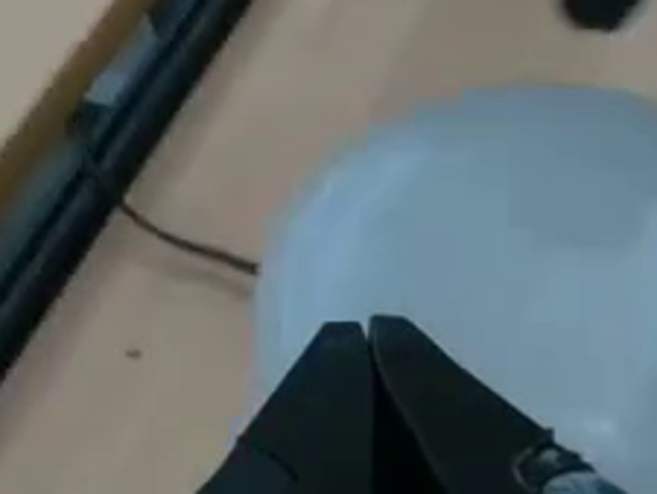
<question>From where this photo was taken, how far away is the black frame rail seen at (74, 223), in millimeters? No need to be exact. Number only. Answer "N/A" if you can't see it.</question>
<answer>388</answer>
